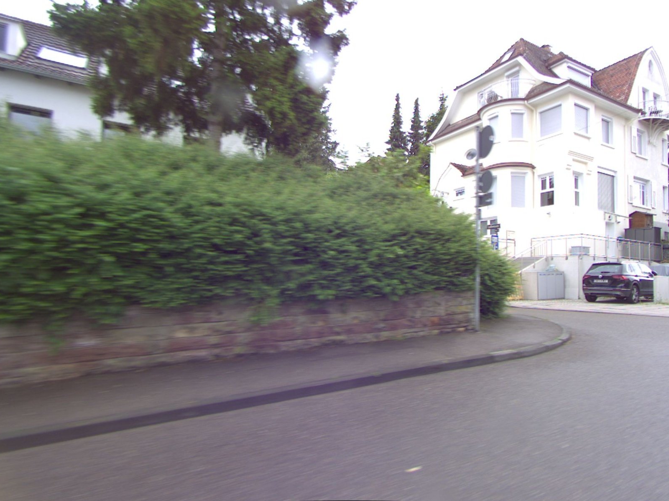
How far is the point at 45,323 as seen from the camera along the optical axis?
466cm

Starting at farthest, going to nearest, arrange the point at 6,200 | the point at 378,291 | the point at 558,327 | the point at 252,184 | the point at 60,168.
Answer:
the point at 558,327
the point at 378,291
the point at 252,184
the point at 60,168
the point at 6,200

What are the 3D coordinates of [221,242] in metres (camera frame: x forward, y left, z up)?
(5.53, 1.49, 0.10)

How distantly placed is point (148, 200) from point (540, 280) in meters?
17.8

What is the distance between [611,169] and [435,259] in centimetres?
2312

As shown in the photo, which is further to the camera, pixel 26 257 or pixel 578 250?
pixel 578 250

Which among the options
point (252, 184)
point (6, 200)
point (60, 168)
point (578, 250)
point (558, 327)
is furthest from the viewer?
point (578, 250)

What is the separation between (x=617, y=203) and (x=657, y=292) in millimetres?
10164

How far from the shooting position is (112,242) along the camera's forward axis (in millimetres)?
4936

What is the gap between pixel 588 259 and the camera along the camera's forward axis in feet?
62.4

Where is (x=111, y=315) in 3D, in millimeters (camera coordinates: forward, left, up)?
(4942, 2614, -733)

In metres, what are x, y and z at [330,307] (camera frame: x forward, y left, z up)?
(6.40, 0.06, -0.86)

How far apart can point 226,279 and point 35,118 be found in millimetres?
3719

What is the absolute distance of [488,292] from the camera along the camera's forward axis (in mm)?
9267

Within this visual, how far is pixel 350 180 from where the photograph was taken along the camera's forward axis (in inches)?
305

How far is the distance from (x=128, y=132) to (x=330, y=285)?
3.57 m

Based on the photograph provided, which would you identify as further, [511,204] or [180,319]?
[511,204]

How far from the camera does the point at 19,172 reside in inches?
177

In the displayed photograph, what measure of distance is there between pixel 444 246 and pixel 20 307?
5.92 m

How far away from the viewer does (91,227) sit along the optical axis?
15.7 feet

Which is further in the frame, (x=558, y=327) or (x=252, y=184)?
(x=558, y=327)

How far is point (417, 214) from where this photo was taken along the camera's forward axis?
24.4ft

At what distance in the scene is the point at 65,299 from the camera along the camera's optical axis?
4.80 meters
